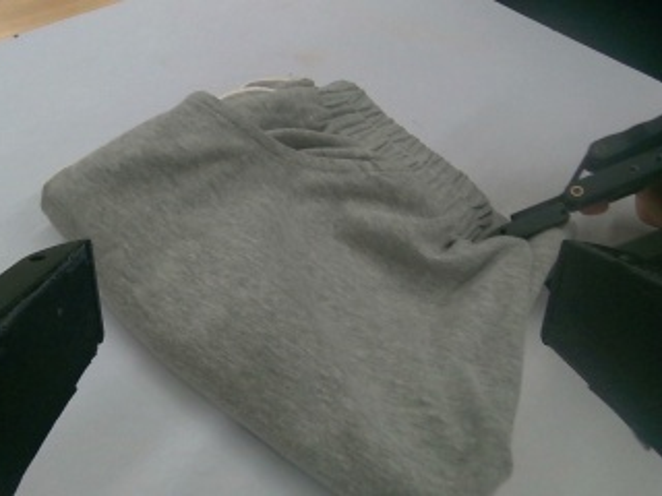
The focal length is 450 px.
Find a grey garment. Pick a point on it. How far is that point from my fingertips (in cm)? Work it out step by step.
Where the fingertips would meet: pixel (313, 256), depth ≈ 11.2 cm
Grey garment: pixel (321, 300), depth ≈ 19.9 cm
Ahead = object depth - fingertip depth = 19.9 - 11.2 = 8.7 cm
Right of the fingertips ≈ 1.2 cm
Down from the fingertips ≈ 2.1 cm
Total distance = √(ahead² + right² + down²) = √(8.7² + 1.2² + 2.1²) = 9.0 cm
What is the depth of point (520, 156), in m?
0.309
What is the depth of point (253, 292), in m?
0.186
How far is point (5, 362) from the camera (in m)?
0.062
